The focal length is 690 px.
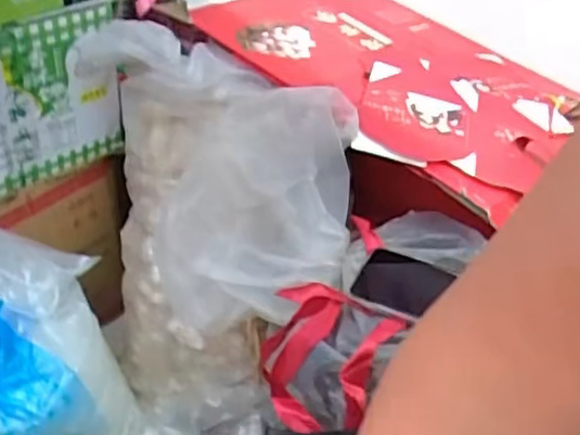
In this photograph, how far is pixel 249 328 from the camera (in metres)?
0.772

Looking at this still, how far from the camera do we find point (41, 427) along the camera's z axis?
2.262 feet

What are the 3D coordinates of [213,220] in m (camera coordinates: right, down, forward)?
(-0.078, 0.003, 0.704)

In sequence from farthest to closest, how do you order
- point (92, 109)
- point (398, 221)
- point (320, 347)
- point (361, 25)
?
point (361, 25)
point (92, 109)
point (398, 221)
point (320, 347)

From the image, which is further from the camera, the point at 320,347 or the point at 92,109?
the point at 92,109

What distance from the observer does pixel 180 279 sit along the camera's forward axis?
0.712 metres

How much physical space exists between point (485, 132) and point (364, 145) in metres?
0.149

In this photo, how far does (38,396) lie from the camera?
0.694 m

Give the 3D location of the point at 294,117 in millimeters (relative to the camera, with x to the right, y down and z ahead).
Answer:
(4, -97, 681)

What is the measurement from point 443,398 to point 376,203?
2.368 ft

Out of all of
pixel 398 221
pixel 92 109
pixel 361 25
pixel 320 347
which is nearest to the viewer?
pixel 320 347

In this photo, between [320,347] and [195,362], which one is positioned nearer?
[320,347]

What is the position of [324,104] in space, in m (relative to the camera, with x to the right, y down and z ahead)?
(0.034, -0.111, 0.695)

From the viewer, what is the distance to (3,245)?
76.2cm

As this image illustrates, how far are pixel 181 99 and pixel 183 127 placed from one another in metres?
0.032

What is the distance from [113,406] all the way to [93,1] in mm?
477

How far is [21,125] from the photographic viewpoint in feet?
2.596

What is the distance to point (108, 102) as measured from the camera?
0.881m

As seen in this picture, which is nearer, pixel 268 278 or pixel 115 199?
pixel 268 278

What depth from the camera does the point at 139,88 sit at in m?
0.815

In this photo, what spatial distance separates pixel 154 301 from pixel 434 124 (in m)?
0.372

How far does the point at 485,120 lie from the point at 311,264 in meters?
0.259

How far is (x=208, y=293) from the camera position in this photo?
0.707 meters
